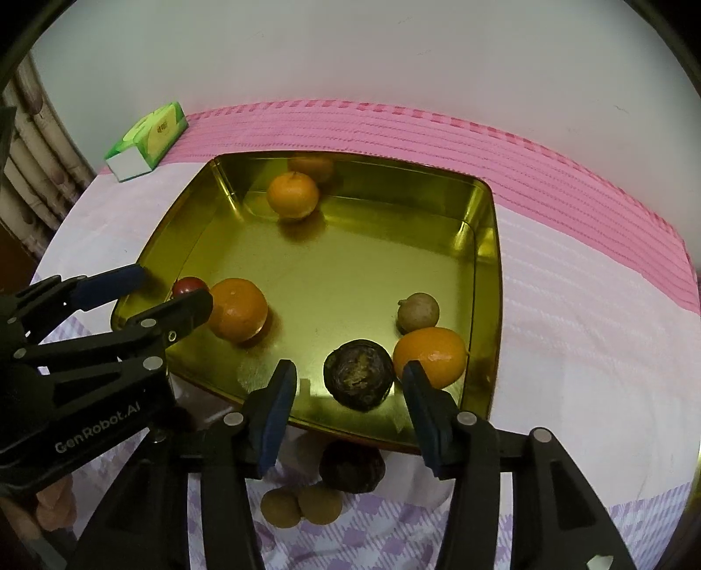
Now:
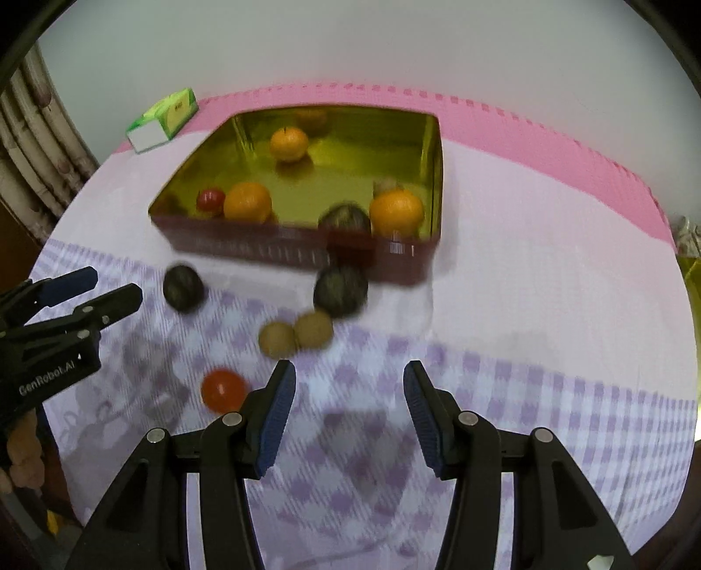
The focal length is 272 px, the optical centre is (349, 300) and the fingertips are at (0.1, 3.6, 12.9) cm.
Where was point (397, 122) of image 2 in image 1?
[430, 184]
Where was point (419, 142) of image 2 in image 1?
[460, 214]
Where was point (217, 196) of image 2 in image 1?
[197, 289]
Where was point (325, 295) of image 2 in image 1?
[335, 479]
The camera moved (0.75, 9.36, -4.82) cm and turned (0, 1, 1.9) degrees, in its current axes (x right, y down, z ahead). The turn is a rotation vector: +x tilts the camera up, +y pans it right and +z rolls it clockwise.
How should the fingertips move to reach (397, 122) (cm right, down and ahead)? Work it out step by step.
Match in image 1: (430, 184)
Lens distortion: too large to triangulate
Depth ≈ 23.2 cm
Right of the camera ≈ 4.8 cm
Down from the camera ≈ -18.1 cm
Offset = (right, down, depth) - fingertips = (4.8, -18.1, 23.2) - (0.1, 3.6, 12.9) = (4.7, -21.7, 10.3) cm
Between the fingers? no
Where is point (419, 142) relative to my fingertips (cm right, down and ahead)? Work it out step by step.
Match in image 1: (460, 214)
Lens distortion: too large to triangulate
Depth ≈ 24.6 cm
Right of the camera ≈ 7.4 cm
Down from the camera ≈ -16.6 cm
Offset = (right, down, depth) - fingertips = (7.4, -16.6, 24.6) - (0.1, 3.6, 12.9) = (7.3, -20.2, 11.7) cm
Between the fingers? no
